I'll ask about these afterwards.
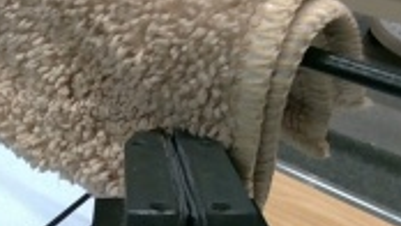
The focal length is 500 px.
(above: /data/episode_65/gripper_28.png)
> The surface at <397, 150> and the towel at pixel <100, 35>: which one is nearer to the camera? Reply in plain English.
The towel at pixel <100, 35> is closer to the camera.
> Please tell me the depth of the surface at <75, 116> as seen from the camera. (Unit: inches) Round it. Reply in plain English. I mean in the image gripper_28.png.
5 inches, roughly.
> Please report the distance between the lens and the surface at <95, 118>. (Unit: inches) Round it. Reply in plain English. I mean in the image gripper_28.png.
5 inches, roughly.
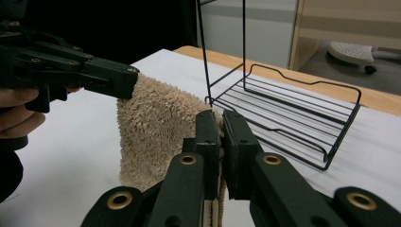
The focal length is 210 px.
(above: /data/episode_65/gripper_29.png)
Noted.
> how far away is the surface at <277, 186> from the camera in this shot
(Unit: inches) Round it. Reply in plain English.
About 2 inches from the camera.
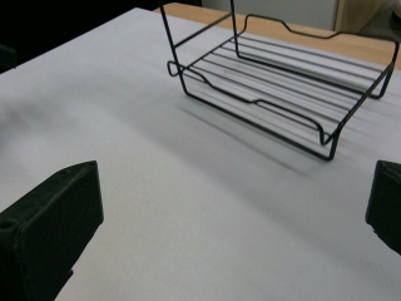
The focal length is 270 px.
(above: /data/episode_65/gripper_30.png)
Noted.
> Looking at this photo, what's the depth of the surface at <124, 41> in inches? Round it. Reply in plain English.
Around 20 inches.
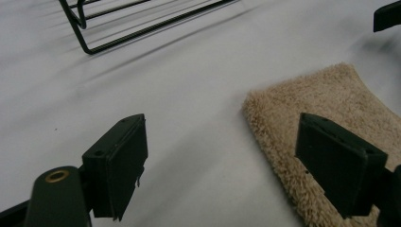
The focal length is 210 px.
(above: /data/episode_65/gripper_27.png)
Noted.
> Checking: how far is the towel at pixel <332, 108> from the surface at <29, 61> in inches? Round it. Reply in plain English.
About 10 inches.
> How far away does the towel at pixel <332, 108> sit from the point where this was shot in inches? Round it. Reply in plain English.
Close to 7 inches.
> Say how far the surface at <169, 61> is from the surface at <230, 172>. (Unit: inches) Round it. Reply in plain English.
That's roughly 4 inches.
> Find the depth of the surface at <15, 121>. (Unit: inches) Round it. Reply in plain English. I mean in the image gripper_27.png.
Roughly 5 inches.
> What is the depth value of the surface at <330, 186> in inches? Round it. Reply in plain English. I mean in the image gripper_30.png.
Maybe 9 inches.
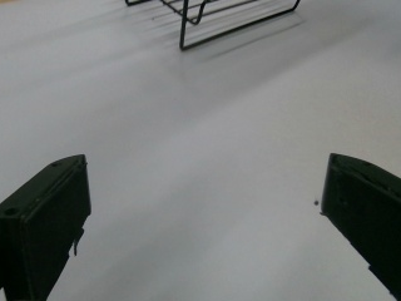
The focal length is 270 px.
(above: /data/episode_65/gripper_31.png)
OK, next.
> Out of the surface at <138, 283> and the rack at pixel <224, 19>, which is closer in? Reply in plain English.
The surface at <138, 283> is closer to the camera.
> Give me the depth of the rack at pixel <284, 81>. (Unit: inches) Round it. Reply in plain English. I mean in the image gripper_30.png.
The rack at pixel <284, 81> sits about 13 inches away.
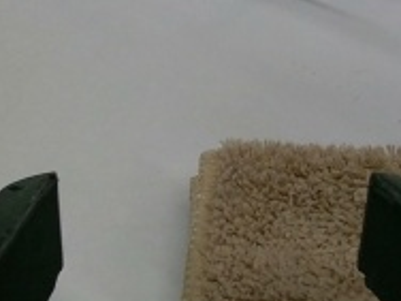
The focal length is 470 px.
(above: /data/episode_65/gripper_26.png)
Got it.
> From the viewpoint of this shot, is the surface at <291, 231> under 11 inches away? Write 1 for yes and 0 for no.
1
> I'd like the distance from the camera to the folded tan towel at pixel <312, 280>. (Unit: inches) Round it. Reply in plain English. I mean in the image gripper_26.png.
Maybe 5 inches.
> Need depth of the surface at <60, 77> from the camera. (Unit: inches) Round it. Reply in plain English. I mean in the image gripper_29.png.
Roughly 6 inches from the viewpoint.
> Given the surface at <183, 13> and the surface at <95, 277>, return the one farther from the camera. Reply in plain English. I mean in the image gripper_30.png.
Looks like the surface at <183, 13>.
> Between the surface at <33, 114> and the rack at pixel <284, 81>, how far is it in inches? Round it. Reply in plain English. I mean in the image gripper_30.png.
Roughly 14 inches in a straight line.
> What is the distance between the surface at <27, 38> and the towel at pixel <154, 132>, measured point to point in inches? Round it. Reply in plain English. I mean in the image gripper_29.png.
5 inches
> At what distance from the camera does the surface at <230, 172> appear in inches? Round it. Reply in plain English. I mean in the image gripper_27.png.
About 6 inches.
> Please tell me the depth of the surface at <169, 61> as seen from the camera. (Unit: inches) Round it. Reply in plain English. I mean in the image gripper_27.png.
It's roughly 7 inches from the lens.
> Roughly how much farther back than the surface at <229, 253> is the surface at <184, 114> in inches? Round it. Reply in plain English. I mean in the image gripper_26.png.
About 2 inches.
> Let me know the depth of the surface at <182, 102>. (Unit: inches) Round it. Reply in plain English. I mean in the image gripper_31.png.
Around 9 inches.
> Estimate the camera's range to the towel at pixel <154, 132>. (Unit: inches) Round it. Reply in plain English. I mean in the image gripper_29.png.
7 inches from the camera.
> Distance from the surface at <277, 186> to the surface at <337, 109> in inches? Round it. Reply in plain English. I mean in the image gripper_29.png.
I get 15 inches.
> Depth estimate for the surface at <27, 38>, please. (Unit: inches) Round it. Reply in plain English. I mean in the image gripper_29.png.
It's about 7 inches away.
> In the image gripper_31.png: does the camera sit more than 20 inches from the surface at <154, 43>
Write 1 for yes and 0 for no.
0
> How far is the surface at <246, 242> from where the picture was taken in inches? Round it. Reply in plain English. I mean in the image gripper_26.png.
5 inches.
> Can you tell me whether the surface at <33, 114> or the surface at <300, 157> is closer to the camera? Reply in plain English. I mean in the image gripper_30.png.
Going with the surface at <300, 157>.
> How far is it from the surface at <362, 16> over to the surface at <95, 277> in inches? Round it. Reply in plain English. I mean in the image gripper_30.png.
I'd say 71 inches.
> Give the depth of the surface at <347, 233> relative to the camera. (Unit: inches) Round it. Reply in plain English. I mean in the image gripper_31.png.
It's roughly 3 inches from the lens.
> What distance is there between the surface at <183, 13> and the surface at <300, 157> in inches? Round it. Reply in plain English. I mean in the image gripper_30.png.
Just about 20 inches.
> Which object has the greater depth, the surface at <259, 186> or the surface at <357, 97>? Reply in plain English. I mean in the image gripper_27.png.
My answer is the surface at <357, 97>.
